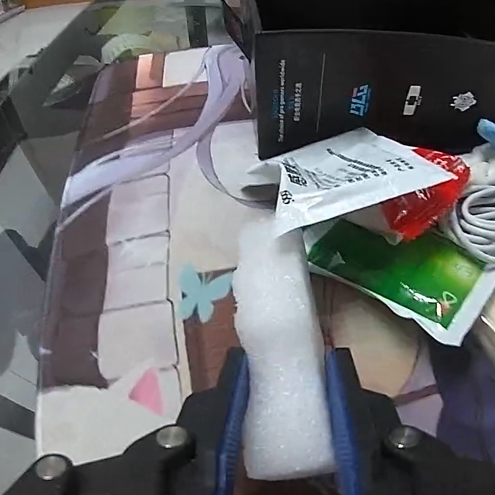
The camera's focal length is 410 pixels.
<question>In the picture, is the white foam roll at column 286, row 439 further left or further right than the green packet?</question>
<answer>left</answer>
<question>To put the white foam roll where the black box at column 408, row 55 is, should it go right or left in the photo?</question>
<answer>right</answer>
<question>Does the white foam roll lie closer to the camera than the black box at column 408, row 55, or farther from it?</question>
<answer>closer</answer>
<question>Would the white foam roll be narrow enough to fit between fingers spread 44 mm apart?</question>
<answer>yes</answer>
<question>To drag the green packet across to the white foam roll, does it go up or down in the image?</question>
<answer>down</answer>
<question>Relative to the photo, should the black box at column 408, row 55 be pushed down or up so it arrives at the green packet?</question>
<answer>down</answer>
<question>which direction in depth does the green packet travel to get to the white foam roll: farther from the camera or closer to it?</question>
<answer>closer</answer>
